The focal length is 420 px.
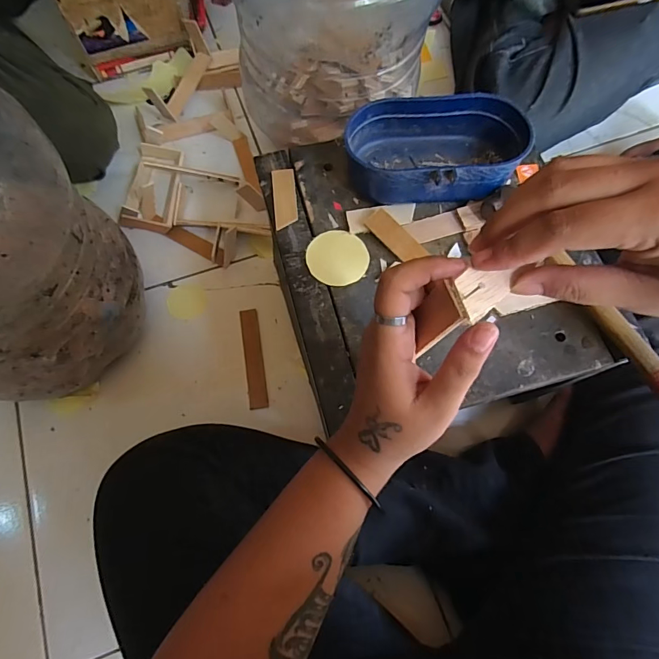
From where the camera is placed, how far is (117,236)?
47.3 cm

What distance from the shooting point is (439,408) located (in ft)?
0.711

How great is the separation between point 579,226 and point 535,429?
35.7cm

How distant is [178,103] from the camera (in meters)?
0.671

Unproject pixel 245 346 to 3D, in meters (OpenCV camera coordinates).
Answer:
(-0.110, 0.023, 0.545)

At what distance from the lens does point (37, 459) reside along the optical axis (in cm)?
49.6

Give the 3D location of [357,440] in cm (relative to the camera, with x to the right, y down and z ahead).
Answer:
(1.6, 6.5, 24.3)

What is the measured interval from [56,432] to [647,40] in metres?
0.923

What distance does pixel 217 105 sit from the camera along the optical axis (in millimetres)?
681

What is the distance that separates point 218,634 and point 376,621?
18.0 cm

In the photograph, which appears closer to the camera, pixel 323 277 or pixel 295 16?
pixel 323 277

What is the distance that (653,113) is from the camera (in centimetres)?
67.8

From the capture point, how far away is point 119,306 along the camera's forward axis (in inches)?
17.91

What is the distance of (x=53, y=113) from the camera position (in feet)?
1.654

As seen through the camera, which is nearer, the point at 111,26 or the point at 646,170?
the point at 646,170

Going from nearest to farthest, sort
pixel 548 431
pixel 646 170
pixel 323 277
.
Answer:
pixel 646 170
pixel 323 277
pixel 548 431

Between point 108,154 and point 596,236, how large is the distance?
63.3cm

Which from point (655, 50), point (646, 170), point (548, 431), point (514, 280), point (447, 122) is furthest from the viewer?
point (655, 50)

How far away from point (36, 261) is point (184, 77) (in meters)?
0.494

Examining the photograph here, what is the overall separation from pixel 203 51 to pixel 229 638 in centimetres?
79.9

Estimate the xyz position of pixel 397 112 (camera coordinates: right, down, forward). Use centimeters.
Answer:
(6.2, -19.8, 38.0)

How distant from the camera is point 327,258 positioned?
1.202 ft

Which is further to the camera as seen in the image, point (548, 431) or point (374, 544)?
point (548, 431)
